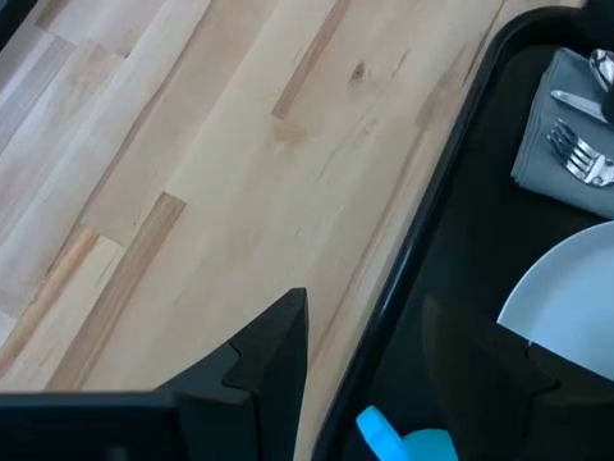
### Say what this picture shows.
It shows a gripper's view of a wooden surface and a black tray holding cutlery on a grey napkin, a pale plate and a bright blue object.

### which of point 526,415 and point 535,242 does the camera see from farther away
point 535,242

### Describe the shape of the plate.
The plate appears round, with a curved edge, though only part of it is in view.

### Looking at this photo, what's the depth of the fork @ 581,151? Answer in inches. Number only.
12.8

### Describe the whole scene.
A black tray sits on a light wooden surface made of joined strips. On the tray are a folded grey napkin with metal cutlery, part of a pale plate and a bright blue object near the bottom. Dark gripper fingers reach in from the bottom of the view.

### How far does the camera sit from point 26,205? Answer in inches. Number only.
13.2

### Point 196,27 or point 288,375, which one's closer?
point 288,375

